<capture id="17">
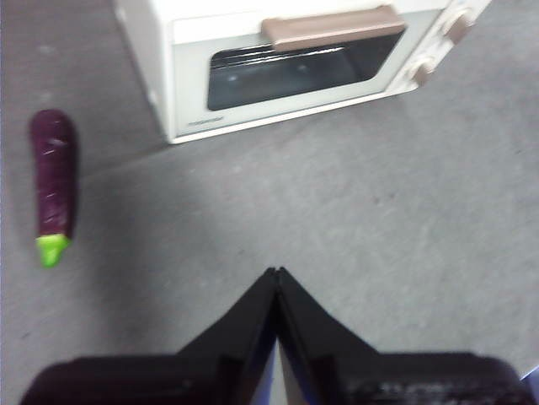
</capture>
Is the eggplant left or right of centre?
Left.
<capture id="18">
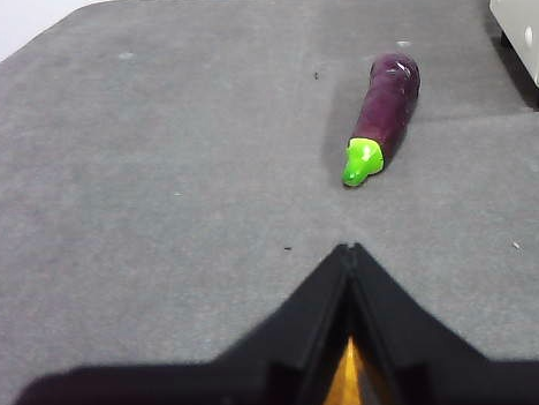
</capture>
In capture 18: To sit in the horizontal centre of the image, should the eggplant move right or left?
Left.
